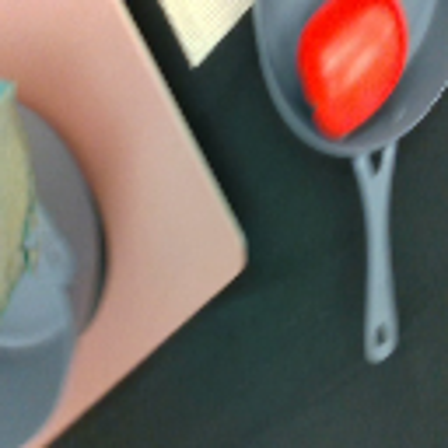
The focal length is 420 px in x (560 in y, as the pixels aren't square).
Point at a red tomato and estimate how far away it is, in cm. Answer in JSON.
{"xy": [351, 54], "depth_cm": 22.1}
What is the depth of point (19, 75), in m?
0.230
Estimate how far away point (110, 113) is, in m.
0.233
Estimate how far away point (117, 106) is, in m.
0.233
